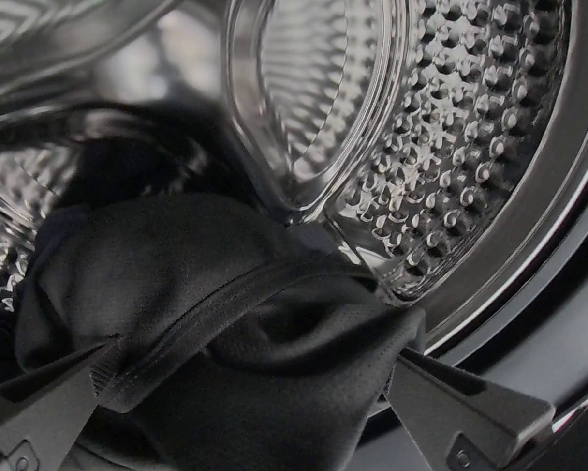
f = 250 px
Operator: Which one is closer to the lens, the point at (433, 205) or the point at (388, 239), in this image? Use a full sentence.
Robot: Between the point at (433, 205) and the point at (388, 239), the one that comes first in depth is the point at (433, 205).
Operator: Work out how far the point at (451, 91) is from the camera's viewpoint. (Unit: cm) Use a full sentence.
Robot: The distance from the camera to the point at (451, 91) comes out to 21.7cm.
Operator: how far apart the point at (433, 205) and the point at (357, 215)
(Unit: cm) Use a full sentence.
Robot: The real-world distance between the point at (433, 205) and the point at (357, 215) is approximately 10.5cm.
